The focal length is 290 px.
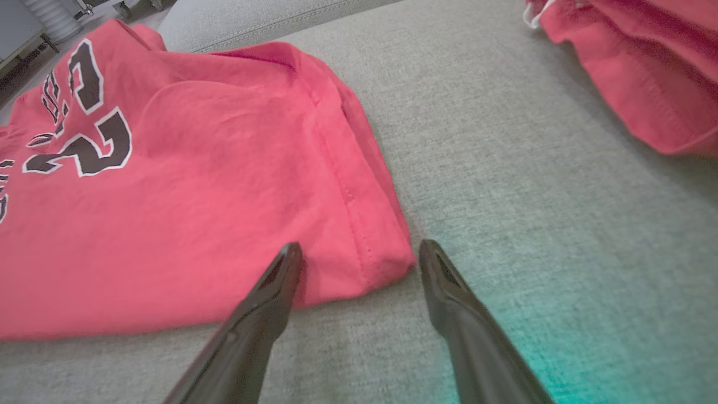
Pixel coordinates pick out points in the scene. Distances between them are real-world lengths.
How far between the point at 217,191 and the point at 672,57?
176mm

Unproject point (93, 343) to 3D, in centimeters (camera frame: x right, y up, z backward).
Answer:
(-10.2, -5.4, -10.3)

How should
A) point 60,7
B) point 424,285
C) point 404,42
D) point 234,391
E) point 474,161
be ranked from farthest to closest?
point 60,7 > point 404,42 > point 474,161 > point 424,285 > point 234,391

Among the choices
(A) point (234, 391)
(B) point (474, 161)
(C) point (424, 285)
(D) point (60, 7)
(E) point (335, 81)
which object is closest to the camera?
(A) point (234, 391)

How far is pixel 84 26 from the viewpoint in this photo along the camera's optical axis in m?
2.421

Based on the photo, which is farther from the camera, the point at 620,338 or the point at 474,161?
the point at 474,161

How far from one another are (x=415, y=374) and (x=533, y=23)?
189mm

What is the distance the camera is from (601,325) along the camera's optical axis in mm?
78

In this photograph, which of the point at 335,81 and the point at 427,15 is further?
the point at 427,15

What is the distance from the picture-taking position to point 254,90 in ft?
0.516

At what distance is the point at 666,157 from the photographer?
10.5 cm

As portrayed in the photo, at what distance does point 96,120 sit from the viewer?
17.9 cm

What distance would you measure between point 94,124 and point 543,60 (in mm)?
264

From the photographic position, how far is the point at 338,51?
0.209m

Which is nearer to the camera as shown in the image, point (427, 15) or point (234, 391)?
point (234, 391)

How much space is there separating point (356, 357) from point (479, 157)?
90 millimetres

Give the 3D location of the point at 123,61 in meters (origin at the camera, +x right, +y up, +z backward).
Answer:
(-0.131, 0.078, -0.162)

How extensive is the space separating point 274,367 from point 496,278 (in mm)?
76

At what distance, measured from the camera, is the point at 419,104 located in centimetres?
15.0

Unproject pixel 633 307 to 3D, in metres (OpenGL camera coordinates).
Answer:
(0.079, -0.030, -0.079)

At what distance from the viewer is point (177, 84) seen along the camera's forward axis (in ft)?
0.496

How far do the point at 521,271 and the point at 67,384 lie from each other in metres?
0.164

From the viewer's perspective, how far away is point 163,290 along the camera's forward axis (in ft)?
0.346
